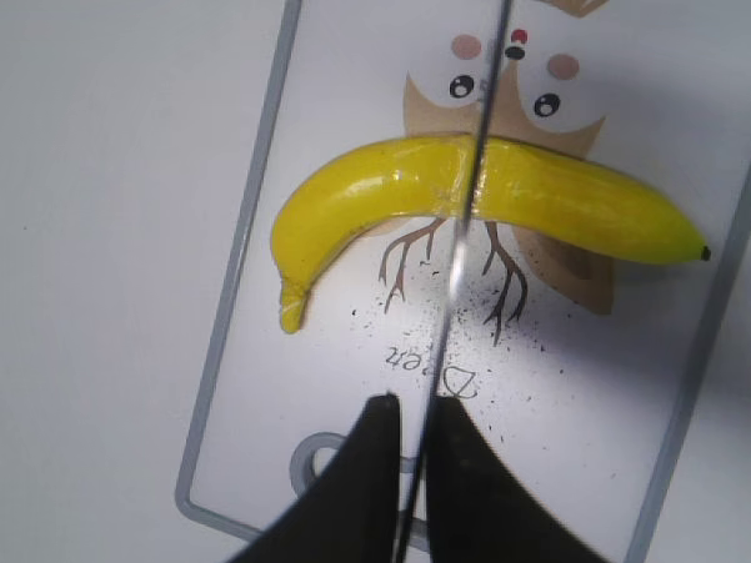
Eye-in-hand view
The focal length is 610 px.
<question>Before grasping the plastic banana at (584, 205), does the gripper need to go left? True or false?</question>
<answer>false</answer>
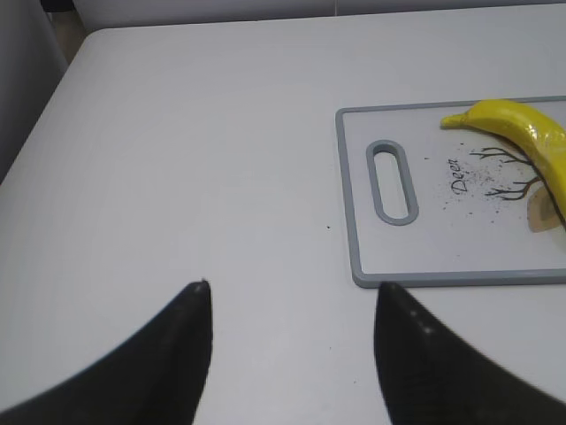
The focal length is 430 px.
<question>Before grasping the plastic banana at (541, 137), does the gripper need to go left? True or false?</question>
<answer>false</answer>
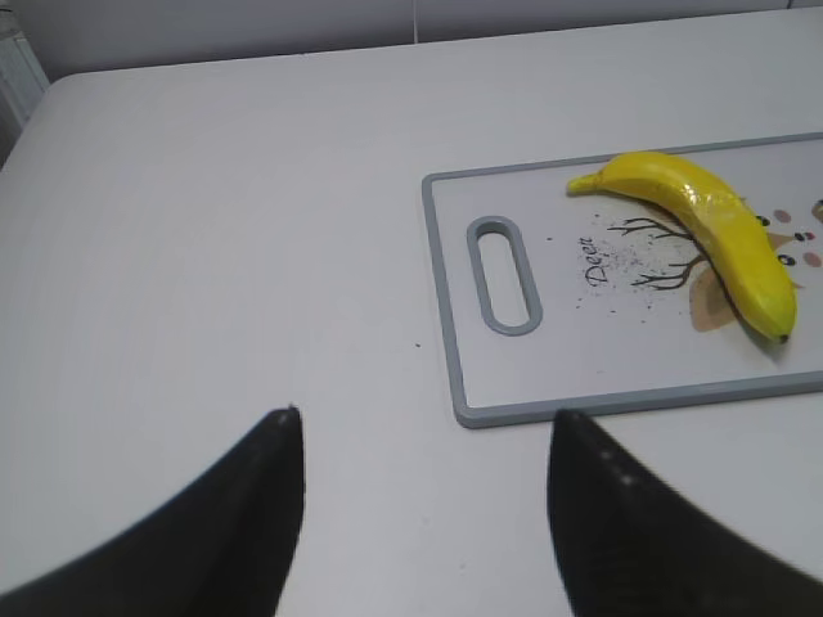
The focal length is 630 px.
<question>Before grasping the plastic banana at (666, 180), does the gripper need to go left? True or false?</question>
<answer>false</answer>
